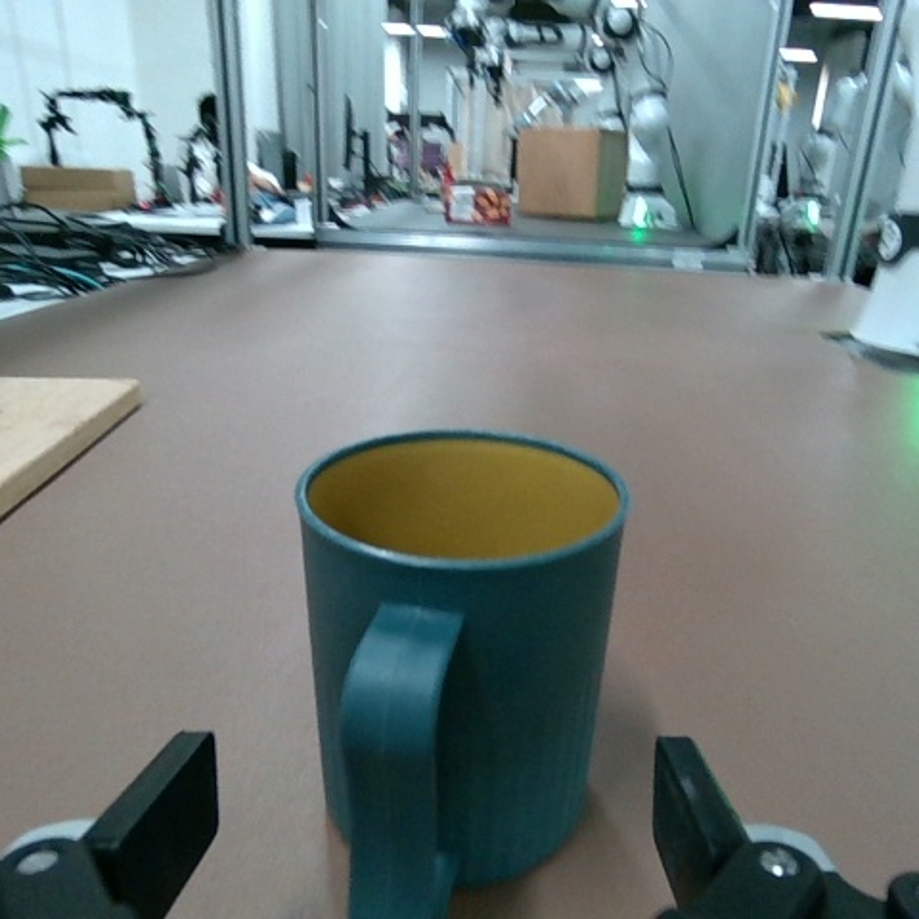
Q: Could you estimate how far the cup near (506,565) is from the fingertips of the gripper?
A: 4.8 centimetres.
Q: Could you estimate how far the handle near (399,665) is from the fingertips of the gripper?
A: 3.8 centimetres.
